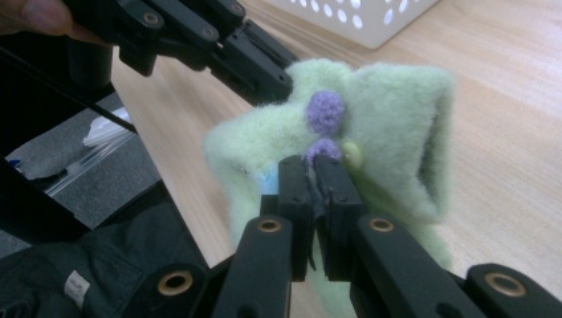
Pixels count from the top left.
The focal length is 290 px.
**Question:** Please tell me the depth of point [31, 187] as seen from the camera. (in metres) A rough figure will do. Leave out the unit.
**Answer:** 0.36

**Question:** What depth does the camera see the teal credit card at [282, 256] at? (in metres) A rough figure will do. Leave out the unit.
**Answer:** no teal credit card in view

